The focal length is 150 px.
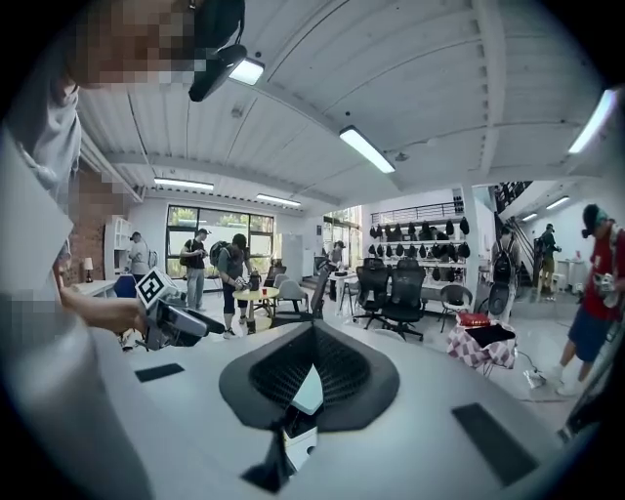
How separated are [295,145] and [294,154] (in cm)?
23.0

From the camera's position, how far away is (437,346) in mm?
1419

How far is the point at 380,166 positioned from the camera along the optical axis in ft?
6.426

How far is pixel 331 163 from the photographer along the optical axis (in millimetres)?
2573

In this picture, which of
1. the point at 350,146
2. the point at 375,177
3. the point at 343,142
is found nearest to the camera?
the point at 343,142

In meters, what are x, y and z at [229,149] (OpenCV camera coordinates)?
(-1.375, -1.668, 1.993)

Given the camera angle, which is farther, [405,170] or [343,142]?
[405,170]

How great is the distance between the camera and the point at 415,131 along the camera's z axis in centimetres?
148.3

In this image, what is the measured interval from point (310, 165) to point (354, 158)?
85.9 cm

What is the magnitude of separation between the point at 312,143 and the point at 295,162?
63.3 cm

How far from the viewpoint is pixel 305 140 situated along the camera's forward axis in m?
1.931

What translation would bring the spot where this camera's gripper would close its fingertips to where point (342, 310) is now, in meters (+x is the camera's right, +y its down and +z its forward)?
(0.649, 1.252, 2.954)

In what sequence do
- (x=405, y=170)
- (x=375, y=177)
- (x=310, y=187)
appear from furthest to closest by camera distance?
(x=310, y=187) → (x=375, y=177) → (x=405, y=170)

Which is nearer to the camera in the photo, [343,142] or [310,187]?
[343,142]

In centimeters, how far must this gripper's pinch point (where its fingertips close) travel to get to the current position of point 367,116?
226.9

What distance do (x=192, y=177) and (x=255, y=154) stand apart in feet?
5.718

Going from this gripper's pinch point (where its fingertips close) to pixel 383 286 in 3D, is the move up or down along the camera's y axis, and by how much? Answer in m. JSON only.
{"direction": "down", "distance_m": 0.491}

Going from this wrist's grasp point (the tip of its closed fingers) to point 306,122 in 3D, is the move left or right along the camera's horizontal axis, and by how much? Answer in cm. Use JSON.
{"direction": "left", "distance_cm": 7.9}

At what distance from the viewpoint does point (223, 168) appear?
2430mm

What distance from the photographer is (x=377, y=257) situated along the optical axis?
10.268ft

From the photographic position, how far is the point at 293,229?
5727 mm

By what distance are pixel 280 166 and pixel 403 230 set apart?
110.37 inches

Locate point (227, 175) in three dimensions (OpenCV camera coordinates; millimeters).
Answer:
(-1696, -1485, 2509)

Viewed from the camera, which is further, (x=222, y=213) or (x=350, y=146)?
(x=222, y=213)

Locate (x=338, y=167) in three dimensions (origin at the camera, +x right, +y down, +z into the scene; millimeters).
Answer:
(508, -1643, 2692)

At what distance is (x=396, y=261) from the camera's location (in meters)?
2.823

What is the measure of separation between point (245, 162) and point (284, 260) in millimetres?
3397
